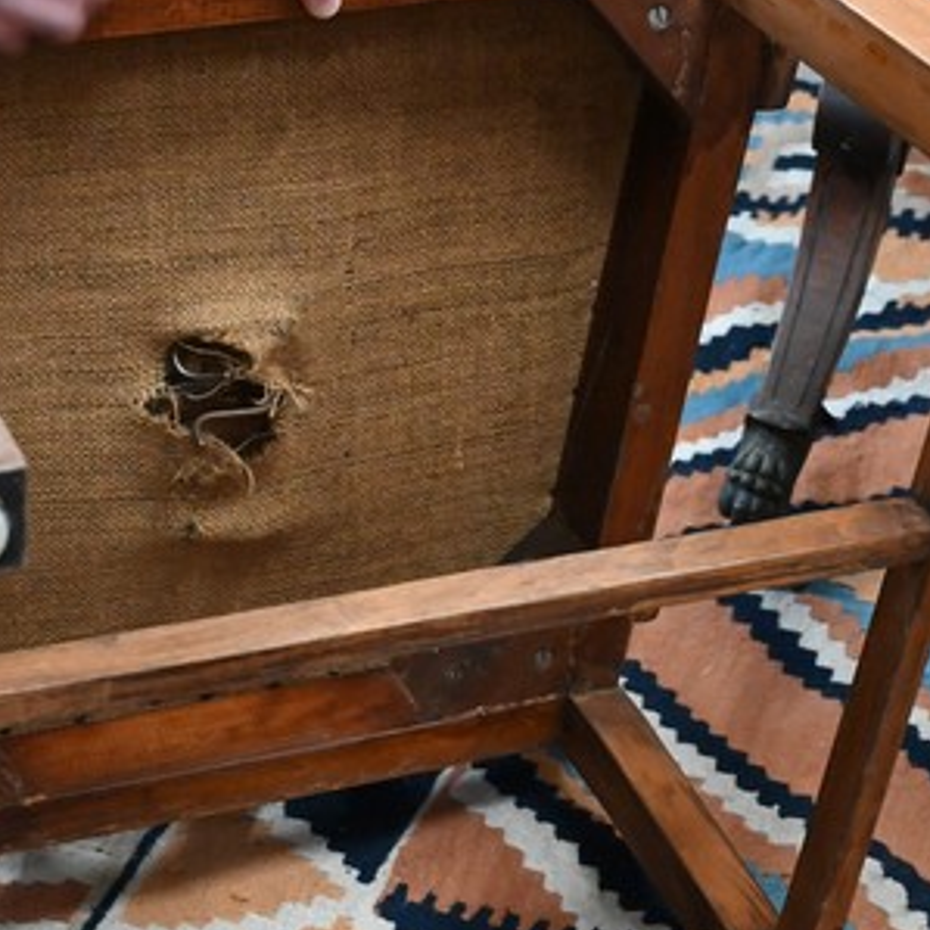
In the depth comparison of the claw foot and the wooden stretcher rail at column 409, row 620, the closer one is the wooden stretcher rail.
From where the picture was taken, the burlap seat webbing is about 1.42 m away.
The spot at column 225, row 916 appears at a camera distance of 1.60 m.
